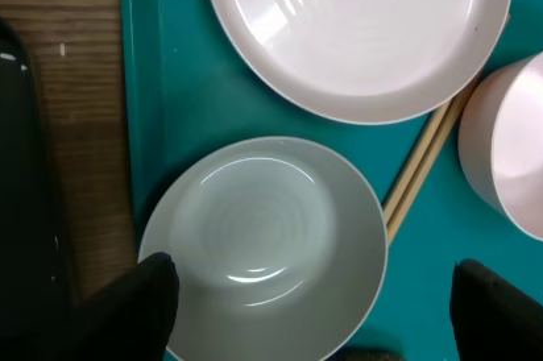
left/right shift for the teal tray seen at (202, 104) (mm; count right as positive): -60
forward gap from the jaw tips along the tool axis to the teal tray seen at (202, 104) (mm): 140
